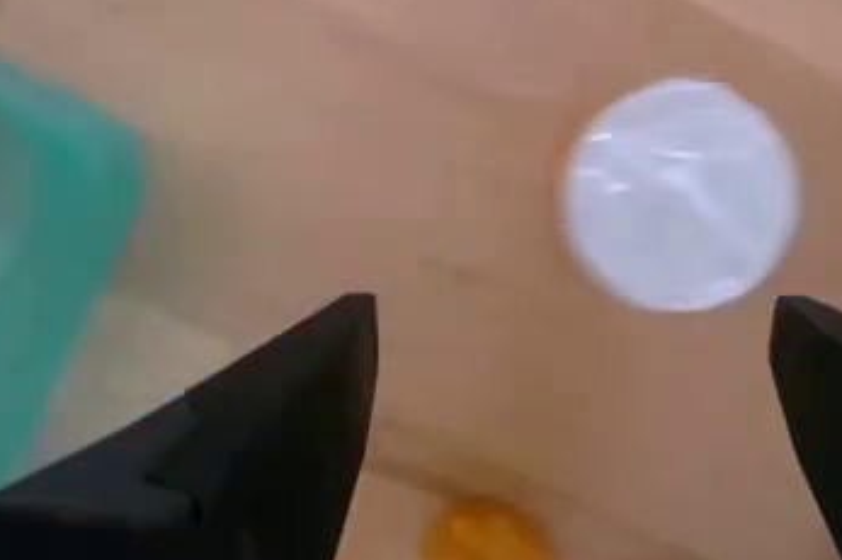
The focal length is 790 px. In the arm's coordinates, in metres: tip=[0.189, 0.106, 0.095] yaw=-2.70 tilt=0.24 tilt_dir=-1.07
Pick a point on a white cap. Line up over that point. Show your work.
White cap: pixel (685, 178)
Where the gripper would land: (555, 205)
Offset right in the image ~ 0.023 m
Offset up in the image ~ 0.014 m
Image right, in the arm's axes = (cos(yaw), sin(yaw)) = (cos(-2.70), sin(-2.70)) = (-0.904, -0.427)
Image up, in the arm's axes = (-sin(yaw), cos(yaw)) = (0.427, -0.904)
Move = offset right * image right + offset up * image up = 0.023 * (-0.904, -0.427) + 0.014 * (0.427, -0.904) = (-0.015, -0.022) m
Target = tip + move = (0.189, 0.106) + (-0.015, -0.022) = (0.174, 0.084) m
Length of the move = sqrt((-0.015)**2 + (-0.022)**2) = 0.027 m
Lined up to begin with (within 0.02 m)? 0.027 >= 0.02, so no
